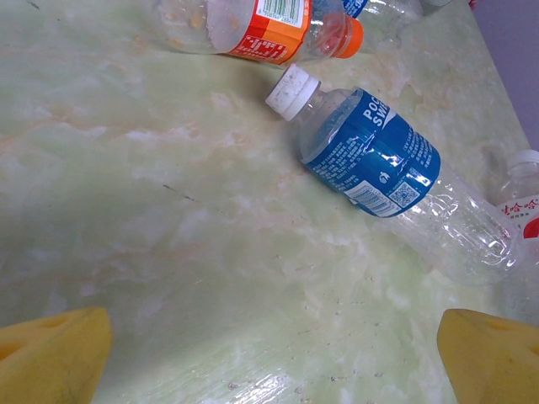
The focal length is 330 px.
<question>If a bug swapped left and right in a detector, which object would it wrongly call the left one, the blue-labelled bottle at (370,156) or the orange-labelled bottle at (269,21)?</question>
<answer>the blue-labelled bottle</answer>
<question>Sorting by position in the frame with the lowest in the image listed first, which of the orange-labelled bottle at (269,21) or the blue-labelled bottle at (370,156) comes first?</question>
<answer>the blue-labelled bottle</answer>
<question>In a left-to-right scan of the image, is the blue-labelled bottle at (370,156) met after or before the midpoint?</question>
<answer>after</answer>
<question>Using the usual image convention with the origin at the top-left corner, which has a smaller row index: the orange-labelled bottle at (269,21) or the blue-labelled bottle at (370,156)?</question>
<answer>the orange-labelled bottle</answer>
